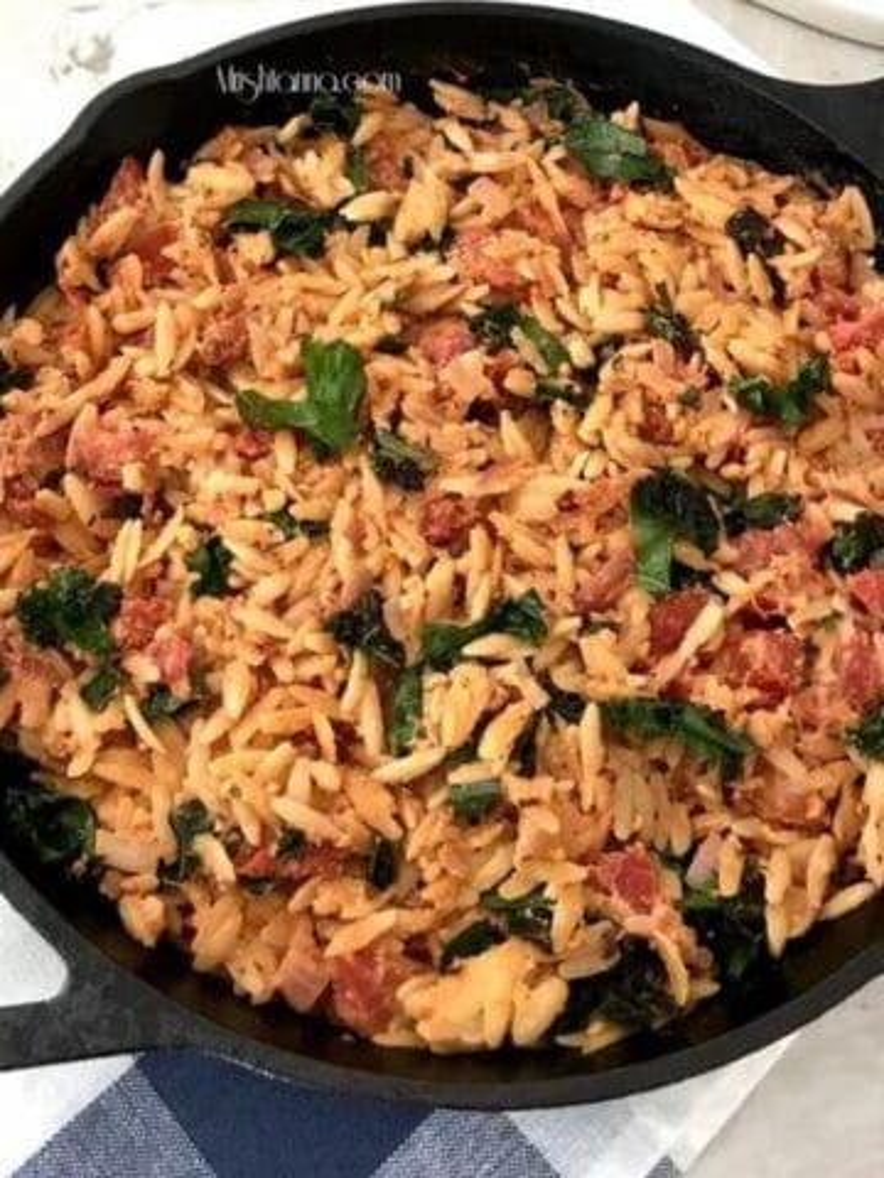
The diced tomato at pixel (367, 987) is at a depth of 30.2 in.
The distance between the camera and the green leafy greens at pixel (320, 398) comes out to 32.1 in.
In this image, the depth of the kale leaf at pixel (683, 730) is roughly 30.9 in.
The range from the camera to the point at (497, 774) is 30.5 in.
The camera depth at the point at (308, 882) is 30.6 in.
By my estimate, the point at (686, 403) is 32.7 in from the camera.
